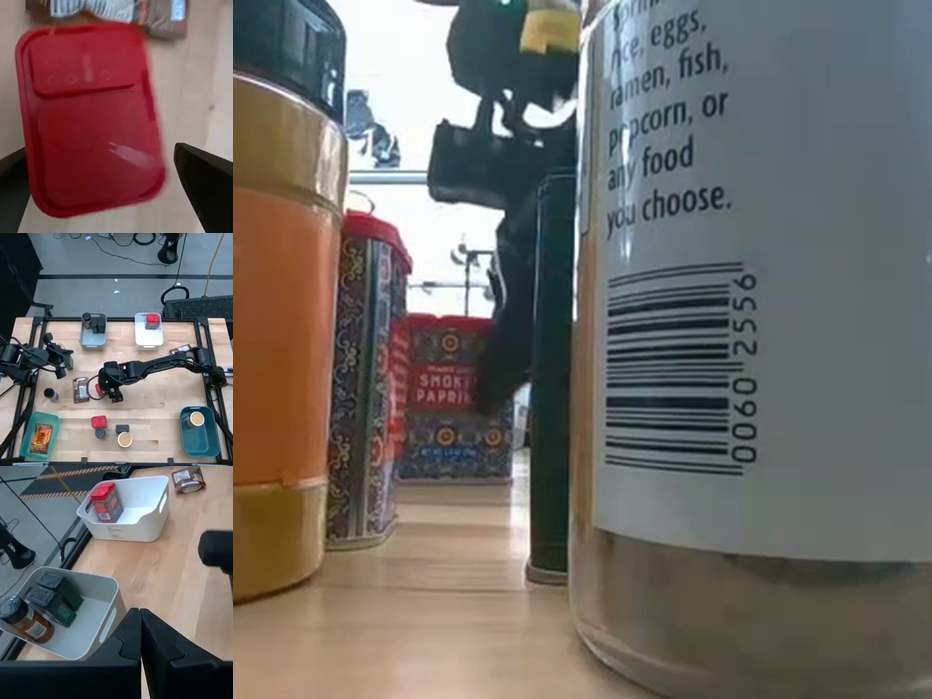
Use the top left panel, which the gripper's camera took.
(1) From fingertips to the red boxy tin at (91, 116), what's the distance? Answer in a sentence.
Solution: Measured at the fingertips, my distance to the red boxy tin at (91, 116) is 45 millimeters.
